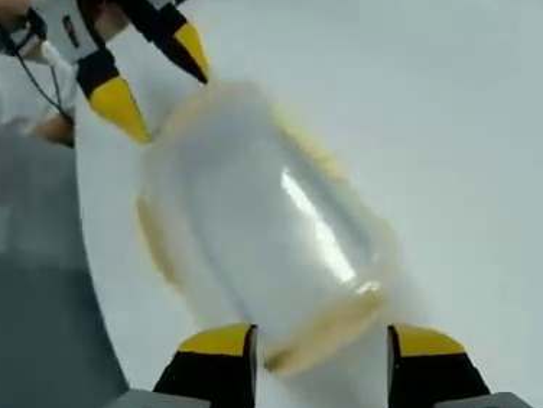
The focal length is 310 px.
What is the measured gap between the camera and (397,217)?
20.9cm

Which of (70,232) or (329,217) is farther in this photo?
(70,232)

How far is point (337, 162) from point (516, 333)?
194 mm

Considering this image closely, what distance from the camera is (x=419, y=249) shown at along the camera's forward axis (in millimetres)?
195

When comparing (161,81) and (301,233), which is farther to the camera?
(161,81)

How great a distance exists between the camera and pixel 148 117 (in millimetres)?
351

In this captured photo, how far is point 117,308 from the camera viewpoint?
26.4 cm

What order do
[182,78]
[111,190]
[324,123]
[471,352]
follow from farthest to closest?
[182,78] → [111,190] → [324,123] → [471,352]

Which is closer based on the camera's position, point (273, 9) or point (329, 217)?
point (329, 217)

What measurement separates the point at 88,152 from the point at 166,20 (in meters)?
0.267

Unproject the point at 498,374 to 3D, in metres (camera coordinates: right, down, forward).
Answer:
(0.146, 0.122, 0.141)

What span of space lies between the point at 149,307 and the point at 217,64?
282 millimetres

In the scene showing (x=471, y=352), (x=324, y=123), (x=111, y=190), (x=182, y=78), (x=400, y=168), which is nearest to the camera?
(x=471, y=352)

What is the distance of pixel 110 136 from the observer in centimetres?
36.8

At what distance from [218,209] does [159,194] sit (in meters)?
0.075

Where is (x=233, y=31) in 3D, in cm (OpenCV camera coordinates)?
(-6.0, -23.2, 36.8)

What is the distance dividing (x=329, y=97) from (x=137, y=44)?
404 mm

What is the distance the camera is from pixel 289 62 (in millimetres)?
305

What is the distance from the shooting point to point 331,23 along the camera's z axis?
1.027 feet

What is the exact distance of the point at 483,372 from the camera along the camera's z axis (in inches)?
5.77

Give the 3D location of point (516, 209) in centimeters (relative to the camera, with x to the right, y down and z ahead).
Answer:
(18.1, 0.7, 17.5)

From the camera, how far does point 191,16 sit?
17.10 inches

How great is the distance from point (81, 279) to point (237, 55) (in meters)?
0.326
